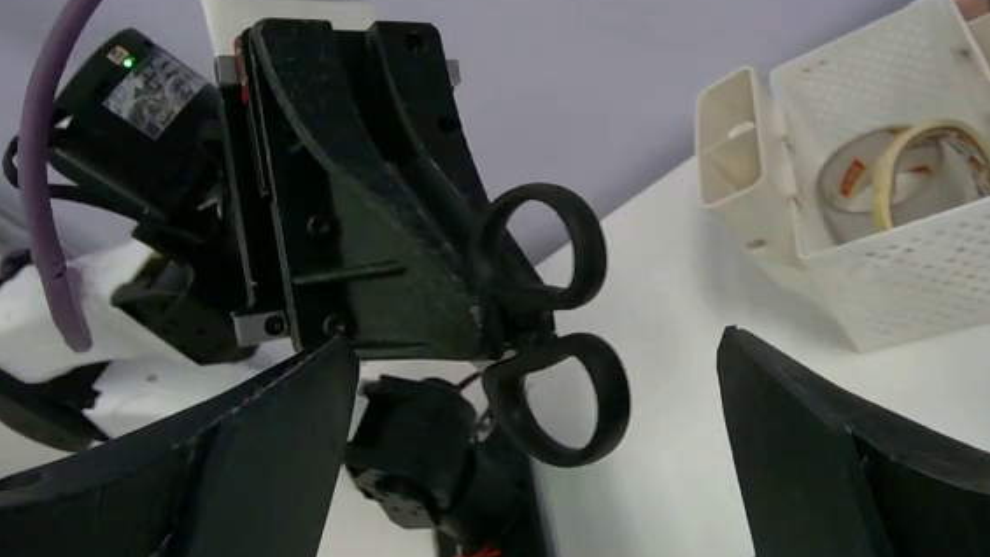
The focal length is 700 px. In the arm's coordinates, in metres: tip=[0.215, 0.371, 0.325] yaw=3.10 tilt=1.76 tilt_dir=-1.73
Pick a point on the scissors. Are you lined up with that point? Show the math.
Scissors: at (505, 380)
Going straight down, the gripper lands at: (537, 349)
Gap right in the image ≈ -0.011 m
Gap up in the image ≈ 0.000 m
Image right, in the arm's axes = (cos(yaw), sin(yaw)) = (cos(3.10), sin(3.10)) = (-0.999, 0.042)
Image up, in the arm's axes = (-sin(yaw), cos(yaw)) = (-0.042, -0.999)
Move = gap right × image right + gap up × image up = -0.011 × (-0.999, 0.042) + 0.000 × (-0.042, -0.999) = (0.011, 0.000) m
New position = tip + move = (0.215, 0.371) + (0.011, 0.000) = (0.226, 0.371) m
Length of the move = √(0.011² + 0.000²) = 0.011 m
Lined up (within 0.02 m)? 0.011 < 0.02, so yes
